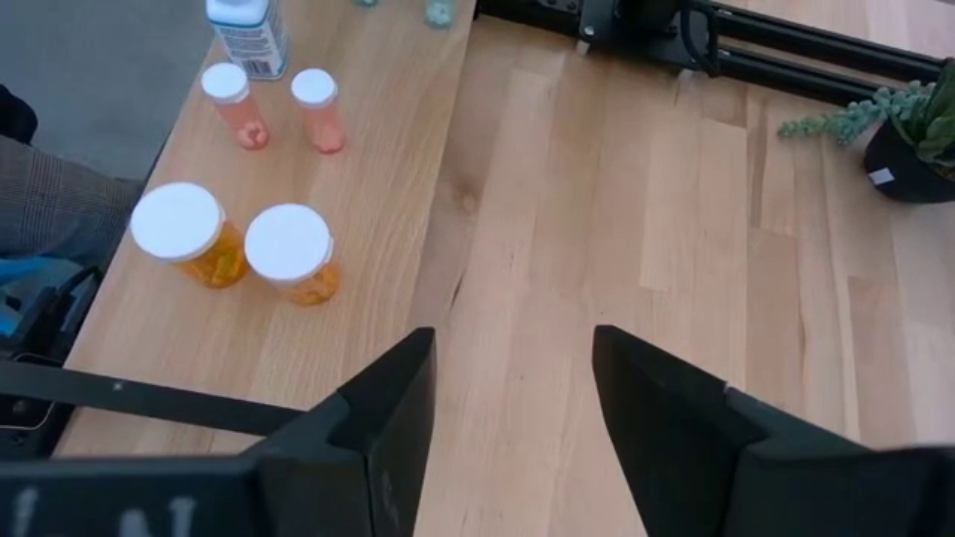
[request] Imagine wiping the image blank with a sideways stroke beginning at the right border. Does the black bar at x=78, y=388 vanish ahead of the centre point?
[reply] No.
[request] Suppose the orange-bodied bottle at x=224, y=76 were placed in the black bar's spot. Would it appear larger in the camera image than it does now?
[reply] Yes.
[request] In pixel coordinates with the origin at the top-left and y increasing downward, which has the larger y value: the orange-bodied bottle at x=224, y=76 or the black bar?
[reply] The black bar.
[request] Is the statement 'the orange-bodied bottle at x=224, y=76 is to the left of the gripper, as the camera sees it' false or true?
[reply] True.
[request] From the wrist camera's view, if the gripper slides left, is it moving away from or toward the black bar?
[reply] Toward.
